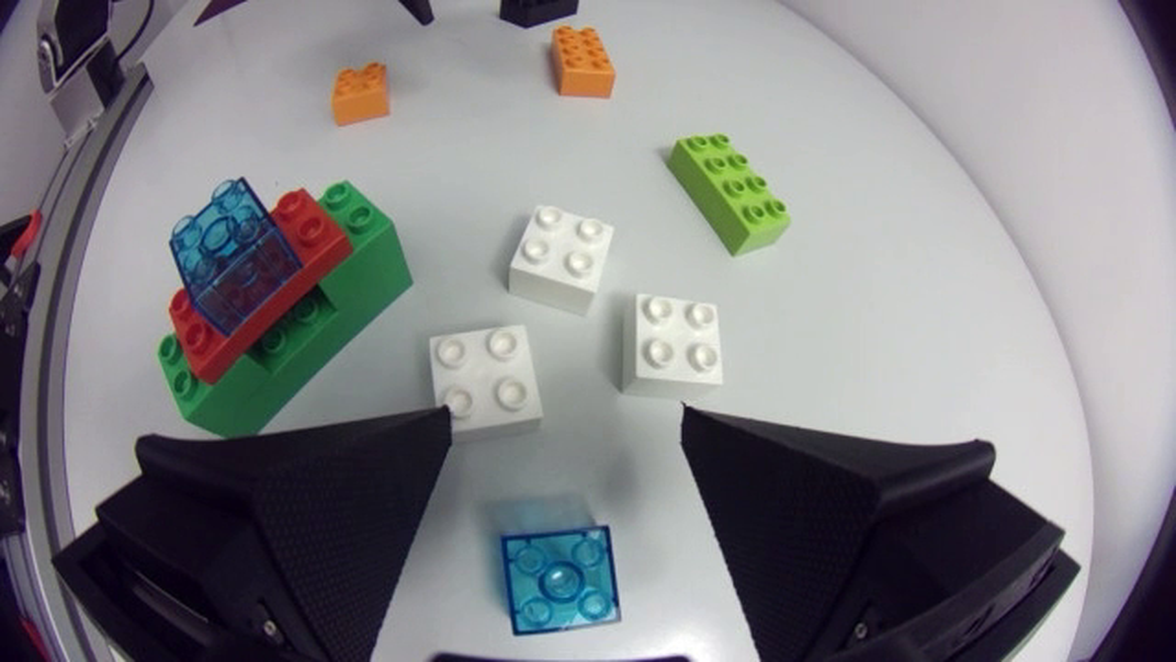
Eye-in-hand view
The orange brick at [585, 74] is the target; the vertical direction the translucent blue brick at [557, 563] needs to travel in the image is up.
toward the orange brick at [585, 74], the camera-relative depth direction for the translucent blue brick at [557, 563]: farther
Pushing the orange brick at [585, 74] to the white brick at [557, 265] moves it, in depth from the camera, closer
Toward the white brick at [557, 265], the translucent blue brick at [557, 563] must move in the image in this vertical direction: up.
